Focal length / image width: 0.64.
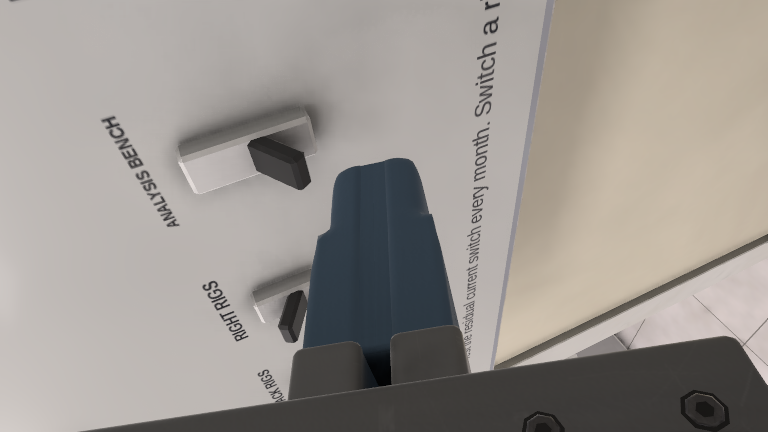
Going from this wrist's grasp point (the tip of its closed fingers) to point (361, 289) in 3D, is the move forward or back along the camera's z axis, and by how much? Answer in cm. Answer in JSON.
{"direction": "back", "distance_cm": 4.1}

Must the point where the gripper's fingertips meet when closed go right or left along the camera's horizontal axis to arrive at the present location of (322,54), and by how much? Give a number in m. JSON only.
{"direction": "left", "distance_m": 0.023}

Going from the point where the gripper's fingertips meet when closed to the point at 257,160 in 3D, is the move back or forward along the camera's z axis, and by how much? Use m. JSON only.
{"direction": "forward", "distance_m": 0.047}

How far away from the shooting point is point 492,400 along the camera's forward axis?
62 mm

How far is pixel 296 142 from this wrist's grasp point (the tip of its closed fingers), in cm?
6.8

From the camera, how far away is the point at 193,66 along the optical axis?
159 millimetres

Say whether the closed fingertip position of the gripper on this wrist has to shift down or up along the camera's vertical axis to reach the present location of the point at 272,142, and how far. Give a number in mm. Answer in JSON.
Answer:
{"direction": "up", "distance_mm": 26}

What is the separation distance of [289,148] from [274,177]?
1.5 centimetres

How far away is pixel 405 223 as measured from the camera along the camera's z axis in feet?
0.326

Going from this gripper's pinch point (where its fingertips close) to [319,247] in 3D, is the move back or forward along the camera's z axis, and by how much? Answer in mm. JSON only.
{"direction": "back", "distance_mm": 31}

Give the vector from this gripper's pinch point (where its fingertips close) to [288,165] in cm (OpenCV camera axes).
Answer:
(-3.4, -1.8, 3.7)

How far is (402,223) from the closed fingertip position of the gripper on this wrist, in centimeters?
3.2

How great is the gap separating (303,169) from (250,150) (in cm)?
2.2

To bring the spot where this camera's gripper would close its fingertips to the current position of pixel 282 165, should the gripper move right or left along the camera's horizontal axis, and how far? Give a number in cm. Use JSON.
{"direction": "left", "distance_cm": 3.7}

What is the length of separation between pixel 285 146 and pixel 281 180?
0.045 feet

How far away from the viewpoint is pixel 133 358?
0.789 feet

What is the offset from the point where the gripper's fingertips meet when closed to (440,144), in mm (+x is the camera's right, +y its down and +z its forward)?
(24, -34, 98)

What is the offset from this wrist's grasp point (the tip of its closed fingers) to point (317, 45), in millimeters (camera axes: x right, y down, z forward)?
(-25, -60, 41)

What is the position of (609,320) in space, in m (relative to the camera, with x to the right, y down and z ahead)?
(0.333, 0.154, 0.735)

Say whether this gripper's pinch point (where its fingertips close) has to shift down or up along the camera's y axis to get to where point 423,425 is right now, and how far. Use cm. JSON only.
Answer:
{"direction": "down", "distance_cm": 2.5}
